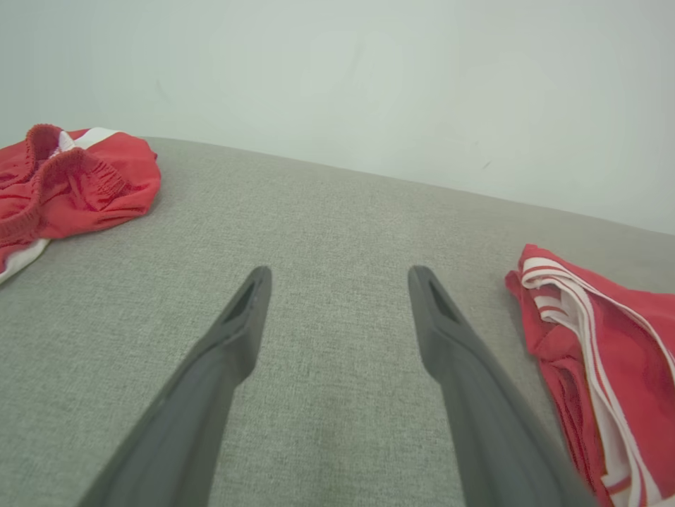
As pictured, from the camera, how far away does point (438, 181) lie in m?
0.638

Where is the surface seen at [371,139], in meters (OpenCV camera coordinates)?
(0.060, -0.200, 0.604)

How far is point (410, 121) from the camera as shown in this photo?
58.6 cm

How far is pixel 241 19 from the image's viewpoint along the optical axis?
1.709 feet

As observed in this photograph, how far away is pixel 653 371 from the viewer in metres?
0.198

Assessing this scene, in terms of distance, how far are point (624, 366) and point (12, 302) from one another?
375 millimetres

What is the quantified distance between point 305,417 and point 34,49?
750 millimetres

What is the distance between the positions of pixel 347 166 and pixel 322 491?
553 millimetres

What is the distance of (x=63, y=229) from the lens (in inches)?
9.27

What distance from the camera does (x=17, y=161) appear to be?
0.283 meters

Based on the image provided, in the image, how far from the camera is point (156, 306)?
0.676 feet

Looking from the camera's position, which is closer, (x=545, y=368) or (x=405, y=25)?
(x=545, y=368)

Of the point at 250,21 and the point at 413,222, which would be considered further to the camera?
the point at 250,21

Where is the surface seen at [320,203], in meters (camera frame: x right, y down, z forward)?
(-0.017, -0.050, 0.341)

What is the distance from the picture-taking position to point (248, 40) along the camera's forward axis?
535mm

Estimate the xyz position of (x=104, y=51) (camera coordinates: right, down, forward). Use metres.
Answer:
(-0.381, -0.331, 0.547)

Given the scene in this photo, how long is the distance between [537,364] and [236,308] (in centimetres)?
21.0

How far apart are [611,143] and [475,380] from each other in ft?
2.370

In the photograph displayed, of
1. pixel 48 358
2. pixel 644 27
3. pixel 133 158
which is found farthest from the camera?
pixel 644 27

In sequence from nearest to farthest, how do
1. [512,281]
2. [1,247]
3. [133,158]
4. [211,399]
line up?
[211,399] → [1,247] → [512,281] → [133,158]

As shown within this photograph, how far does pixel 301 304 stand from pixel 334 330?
0.029 metres

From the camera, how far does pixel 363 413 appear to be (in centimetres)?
17.6
